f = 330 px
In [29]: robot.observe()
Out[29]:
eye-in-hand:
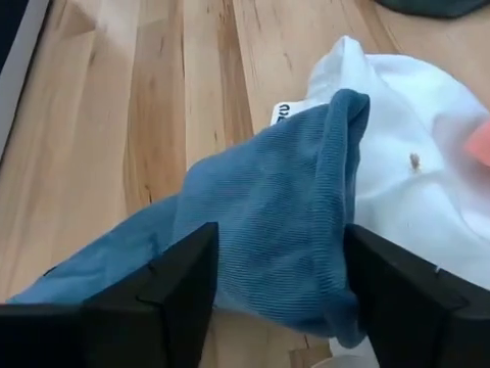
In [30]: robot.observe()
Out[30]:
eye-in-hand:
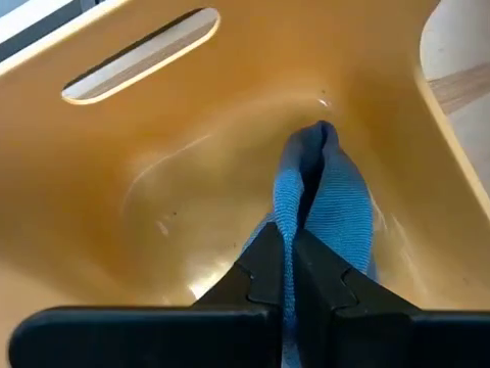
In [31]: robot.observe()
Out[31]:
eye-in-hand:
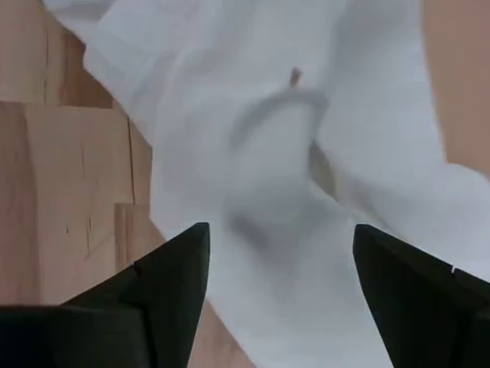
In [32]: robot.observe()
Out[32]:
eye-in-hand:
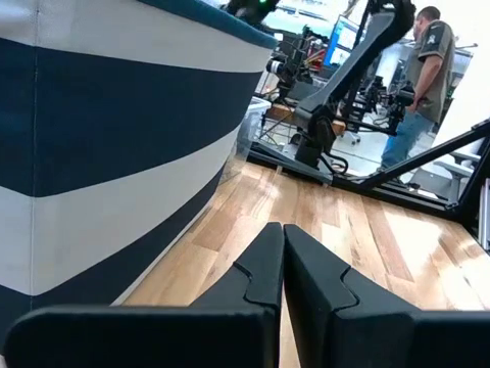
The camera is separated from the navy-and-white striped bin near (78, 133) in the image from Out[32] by 15.6 cm.
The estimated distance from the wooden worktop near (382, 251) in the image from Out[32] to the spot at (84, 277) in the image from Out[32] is 46.6 cm.
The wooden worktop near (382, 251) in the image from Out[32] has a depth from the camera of 54.0 cm.
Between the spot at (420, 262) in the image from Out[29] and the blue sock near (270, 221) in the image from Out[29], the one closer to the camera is the spot at (420, 262) in the image from Out[29].
